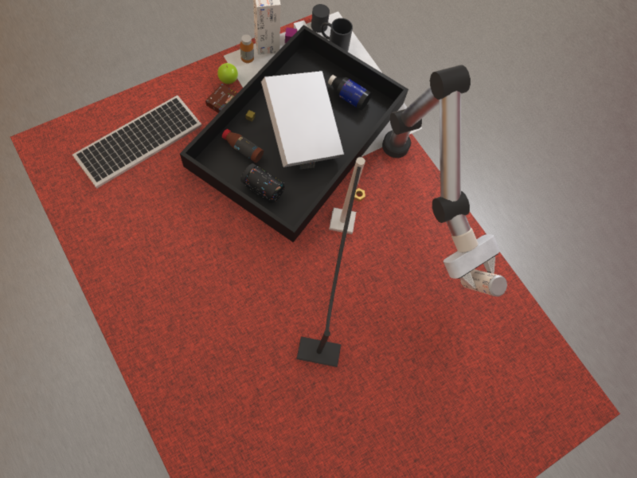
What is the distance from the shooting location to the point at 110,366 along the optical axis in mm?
1996

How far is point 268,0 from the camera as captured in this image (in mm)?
1616

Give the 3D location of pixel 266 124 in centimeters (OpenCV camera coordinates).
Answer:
(-16.0, -35.2, 169.2)

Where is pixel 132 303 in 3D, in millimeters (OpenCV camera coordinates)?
(-492, 172, 1455)

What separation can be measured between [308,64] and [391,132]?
0.370 metres

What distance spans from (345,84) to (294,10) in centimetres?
119.7

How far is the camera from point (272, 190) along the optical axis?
5.041ft

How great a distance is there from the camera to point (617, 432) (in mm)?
2054

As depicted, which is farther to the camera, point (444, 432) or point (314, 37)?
point (314, 37)

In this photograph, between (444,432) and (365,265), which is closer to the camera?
(444,432)

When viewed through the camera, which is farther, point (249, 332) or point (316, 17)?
point (316, 17)

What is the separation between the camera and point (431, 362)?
1.461 metres

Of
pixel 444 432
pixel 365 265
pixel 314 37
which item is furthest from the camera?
pixel 314 37

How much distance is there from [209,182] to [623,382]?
1.742 metres

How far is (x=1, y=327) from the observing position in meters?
2.017

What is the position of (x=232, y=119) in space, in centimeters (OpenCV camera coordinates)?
(-26.3, -36.6, 168.9)

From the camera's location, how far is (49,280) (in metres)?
2.096

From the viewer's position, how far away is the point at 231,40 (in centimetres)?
259.2

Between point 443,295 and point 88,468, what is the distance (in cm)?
133.1

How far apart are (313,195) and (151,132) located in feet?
1.694

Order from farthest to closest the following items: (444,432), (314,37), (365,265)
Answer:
(314,37), (365,265), (444,432)

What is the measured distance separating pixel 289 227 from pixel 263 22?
2.144ft

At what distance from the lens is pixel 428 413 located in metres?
1.411
